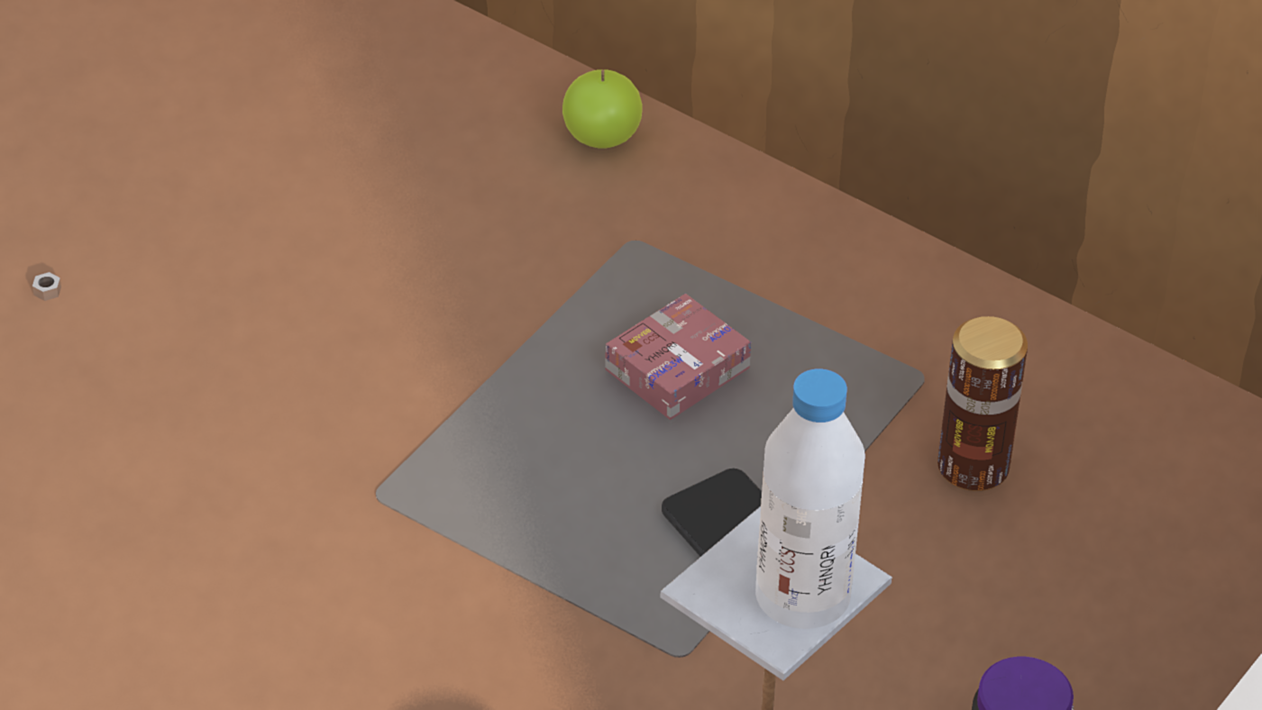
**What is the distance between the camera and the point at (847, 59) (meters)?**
2.66

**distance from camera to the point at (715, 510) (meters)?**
2.24

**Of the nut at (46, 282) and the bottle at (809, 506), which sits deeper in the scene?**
nut

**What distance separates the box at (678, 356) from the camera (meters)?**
2.32

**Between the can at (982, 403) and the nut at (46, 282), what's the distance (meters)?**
0.74

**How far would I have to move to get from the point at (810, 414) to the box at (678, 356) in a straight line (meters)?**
0.58

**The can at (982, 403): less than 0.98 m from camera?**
nope

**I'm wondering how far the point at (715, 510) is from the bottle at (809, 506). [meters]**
0.47

